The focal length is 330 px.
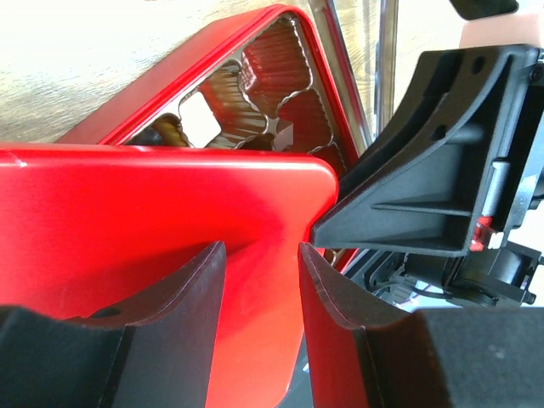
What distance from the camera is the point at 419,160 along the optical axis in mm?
159

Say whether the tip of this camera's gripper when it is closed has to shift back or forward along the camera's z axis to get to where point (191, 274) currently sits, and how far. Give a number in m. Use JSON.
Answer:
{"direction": "back", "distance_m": 0.044}

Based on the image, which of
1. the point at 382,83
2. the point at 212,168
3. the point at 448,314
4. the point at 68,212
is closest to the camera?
the point at 448,314

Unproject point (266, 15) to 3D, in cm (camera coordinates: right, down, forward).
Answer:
(-0.4, -9.4, 16.1)

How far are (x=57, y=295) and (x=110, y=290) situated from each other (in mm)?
17

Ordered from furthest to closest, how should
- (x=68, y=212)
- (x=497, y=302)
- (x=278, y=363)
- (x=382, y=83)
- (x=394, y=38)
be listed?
(x=497, y=302) > (x=382, y=83) > (x=394, y=38) > (x=278, y=363) > (x=68, y=212)

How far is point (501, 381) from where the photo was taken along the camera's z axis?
2.9 cm

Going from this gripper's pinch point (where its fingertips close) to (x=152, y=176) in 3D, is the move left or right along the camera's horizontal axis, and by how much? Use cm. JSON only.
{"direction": "left", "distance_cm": 3.8}

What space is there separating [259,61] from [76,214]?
0.489 ft

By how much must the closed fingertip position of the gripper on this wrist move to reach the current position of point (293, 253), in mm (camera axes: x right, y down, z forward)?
(17, 6, 29)

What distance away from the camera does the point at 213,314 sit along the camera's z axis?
4.68 inches

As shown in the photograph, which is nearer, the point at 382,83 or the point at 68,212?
the point at 68,212

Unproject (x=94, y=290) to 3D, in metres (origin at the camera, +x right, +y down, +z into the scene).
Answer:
(-0.068, 0.031, 0.125)

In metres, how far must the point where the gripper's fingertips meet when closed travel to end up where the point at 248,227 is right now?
0.013

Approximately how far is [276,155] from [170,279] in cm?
7.6

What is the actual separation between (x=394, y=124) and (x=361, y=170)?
0.033 meters

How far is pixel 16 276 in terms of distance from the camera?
10.8 centimetres

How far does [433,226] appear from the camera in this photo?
18.2 centimetres

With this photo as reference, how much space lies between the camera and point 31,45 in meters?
0.147

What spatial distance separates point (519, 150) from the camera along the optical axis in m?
0.156

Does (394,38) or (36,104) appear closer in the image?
(36,104)

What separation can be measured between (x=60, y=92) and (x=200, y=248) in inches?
4.03

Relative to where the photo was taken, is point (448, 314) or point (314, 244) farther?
point (314, 244)

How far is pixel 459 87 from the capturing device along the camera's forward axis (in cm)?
15.3

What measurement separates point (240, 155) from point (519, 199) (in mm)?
136

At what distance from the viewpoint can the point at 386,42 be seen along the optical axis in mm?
295

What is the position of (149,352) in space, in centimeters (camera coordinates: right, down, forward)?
(-2.3, 2.6, 6.0)
